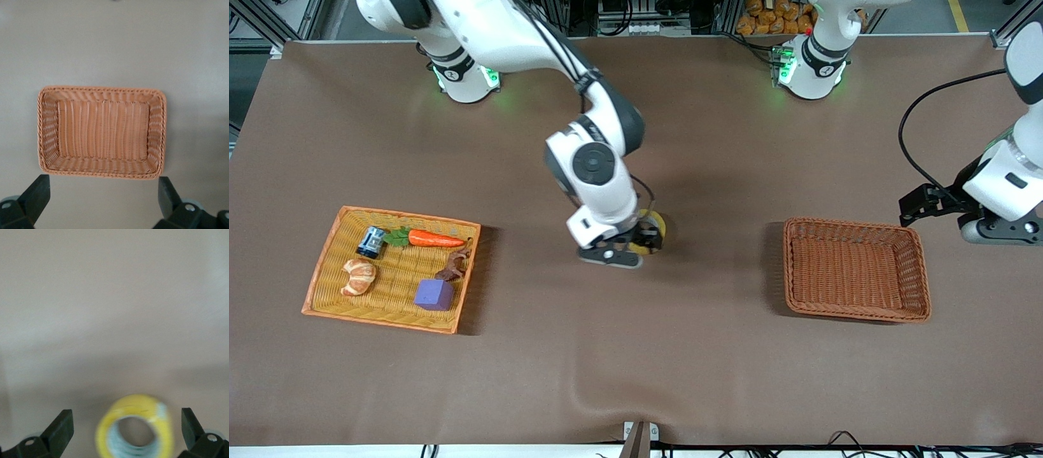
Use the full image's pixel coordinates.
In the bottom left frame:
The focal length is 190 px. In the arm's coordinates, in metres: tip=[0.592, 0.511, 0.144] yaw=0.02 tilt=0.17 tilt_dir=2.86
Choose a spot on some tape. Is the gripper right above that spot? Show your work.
Tape: at (151, 406)
Going straight down, the gripper lands at: (147, 375)
Gap right in the picture ≈ 0.010 m
Gap up in the picture ≈ -0.038 m
Picture right, in the arm's axes = (cos(yaw), sin(yaw)) = (cos(0.02), sin(0.02)) = (1.000, 0.020)
Picture up, in the arm's axes = (-sin(yaw), cos(yaw)) = (-0.020, 1.000)
Move = gap right × picture right + gap up × picture up = 0.010 × (1.000, 0.020) + (-0.038) × (-0.020, 1.000) = (0.011, -0.038) m
Goal = tip + move = (0.592, 0.511) + (0.011, -0.038) = (0.603, 0.473) m
Length of the move = √(0.011² + (-0.038)²) = 0.040 m
Lined up (within 0.02 m)? 0.040 ≥ 0.02, so no
